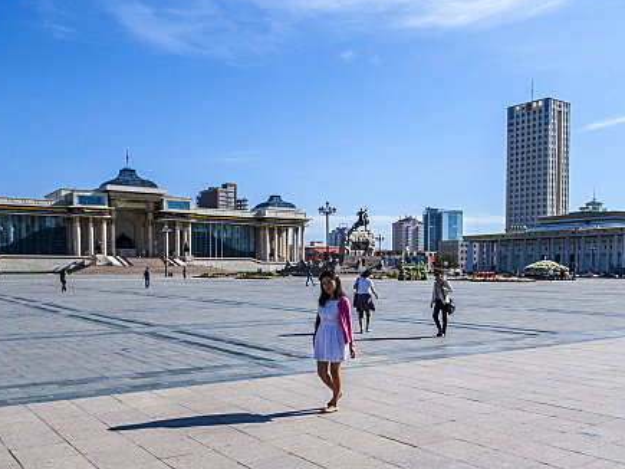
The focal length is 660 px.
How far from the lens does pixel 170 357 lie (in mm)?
11348

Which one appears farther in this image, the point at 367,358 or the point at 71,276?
the point at 71,276

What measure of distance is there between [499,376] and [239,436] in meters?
4.57

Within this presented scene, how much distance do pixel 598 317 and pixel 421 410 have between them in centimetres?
1437

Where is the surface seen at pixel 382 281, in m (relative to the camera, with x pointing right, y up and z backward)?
(6.25, -4.42, -58.17)

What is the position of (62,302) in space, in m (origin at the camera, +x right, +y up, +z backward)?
(-10.30, -2.99, -27.64)

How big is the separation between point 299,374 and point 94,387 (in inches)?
112

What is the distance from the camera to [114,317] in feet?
66.2

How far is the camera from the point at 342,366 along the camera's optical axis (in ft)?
33.5

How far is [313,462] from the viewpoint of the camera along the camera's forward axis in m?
5.24

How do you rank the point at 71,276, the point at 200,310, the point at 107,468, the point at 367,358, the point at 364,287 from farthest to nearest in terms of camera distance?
the point at 71,276 > the point at 200,310 > the point at 364,287 > the point at 367,358 > the point at 107,468

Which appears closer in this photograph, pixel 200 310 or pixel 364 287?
pixel 364 287

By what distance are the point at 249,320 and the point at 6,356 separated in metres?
7.87

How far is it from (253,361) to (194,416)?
3.88 metres

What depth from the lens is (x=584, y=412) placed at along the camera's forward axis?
6858 mm

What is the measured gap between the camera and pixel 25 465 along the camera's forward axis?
5.28 metres

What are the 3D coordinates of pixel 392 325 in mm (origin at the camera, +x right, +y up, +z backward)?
(2089, -2433, -16873)

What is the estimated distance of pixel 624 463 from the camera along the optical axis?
5.06m

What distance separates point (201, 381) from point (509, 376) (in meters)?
4.34

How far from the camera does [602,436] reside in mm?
5881

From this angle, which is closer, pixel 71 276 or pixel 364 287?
pixel 364 287

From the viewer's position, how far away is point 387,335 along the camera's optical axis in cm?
1452

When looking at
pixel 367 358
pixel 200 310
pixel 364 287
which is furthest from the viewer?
pixel 200 310
